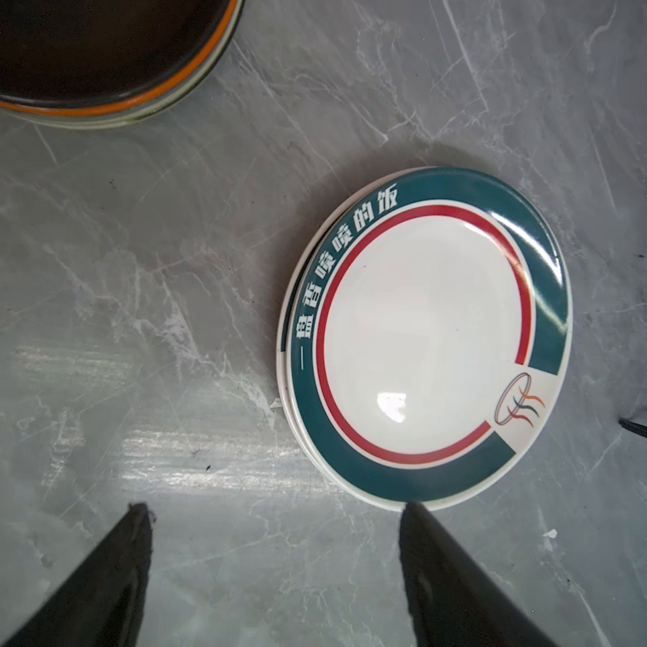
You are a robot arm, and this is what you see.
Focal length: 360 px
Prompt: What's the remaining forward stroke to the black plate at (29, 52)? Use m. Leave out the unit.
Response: 0.09

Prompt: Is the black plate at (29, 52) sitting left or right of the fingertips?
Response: left

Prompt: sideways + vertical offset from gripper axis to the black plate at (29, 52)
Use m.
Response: left 0.09, up 0.11

